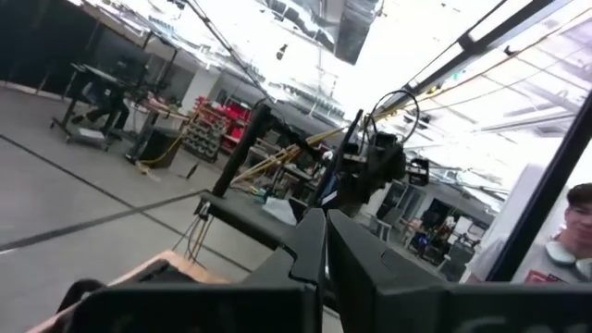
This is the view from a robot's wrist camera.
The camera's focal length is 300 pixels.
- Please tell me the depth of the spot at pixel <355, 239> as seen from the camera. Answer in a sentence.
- The camera is 8 cm from the spot at pixel <355, 239>.
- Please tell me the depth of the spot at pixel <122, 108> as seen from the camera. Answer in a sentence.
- The camera is 418 cm from the spot at pixel <122, 108>.
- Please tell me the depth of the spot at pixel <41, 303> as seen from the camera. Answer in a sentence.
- The camera is 153 cm from the spot at pixel <41, 303>.
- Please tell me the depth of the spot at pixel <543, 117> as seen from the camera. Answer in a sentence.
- The camera is 334 cm from the spot at pixel <543, 117>.
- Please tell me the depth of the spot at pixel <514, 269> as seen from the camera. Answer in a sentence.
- The camera is 65 cm from the spot at pixel <514, 269>.
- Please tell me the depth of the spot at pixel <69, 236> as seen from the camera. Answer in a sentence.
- The camera is 212 cm from the spot at pixel <69, 236>.
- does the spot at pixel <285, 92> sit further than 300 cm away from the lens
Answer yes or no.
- Yes
